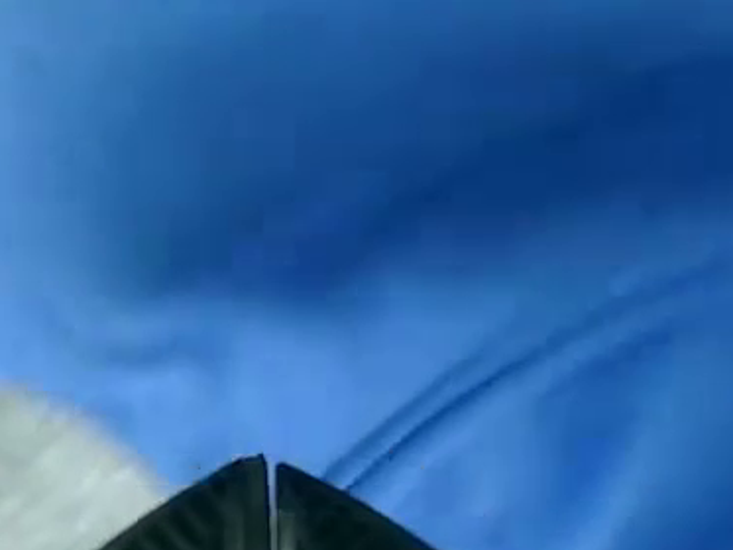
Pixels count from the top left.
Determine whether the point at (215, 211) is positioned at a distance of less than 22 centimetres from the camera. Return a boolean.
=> True
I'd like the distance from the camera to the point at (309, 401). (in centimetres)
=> 15.6
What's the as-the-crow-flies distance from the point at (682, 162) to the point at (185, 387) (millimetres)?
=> 98
